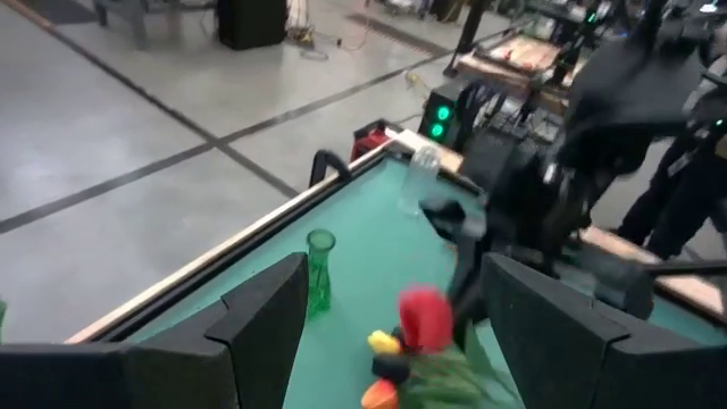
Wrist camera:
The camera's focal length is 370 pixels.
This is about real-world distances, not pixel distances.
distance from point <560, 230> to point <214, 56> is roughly 3.49 m
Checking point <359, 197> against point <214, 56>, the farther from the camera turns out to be point <214, 56>.
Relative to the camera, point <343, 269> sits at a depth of 0.58 m.
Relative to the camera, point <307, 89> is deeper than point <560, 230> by 2.78 m.
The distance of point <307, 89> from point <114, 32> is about 1.73 m.
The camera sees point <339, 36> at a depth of 4.20 m.
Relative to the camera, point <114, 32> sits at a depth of 3.09 m.
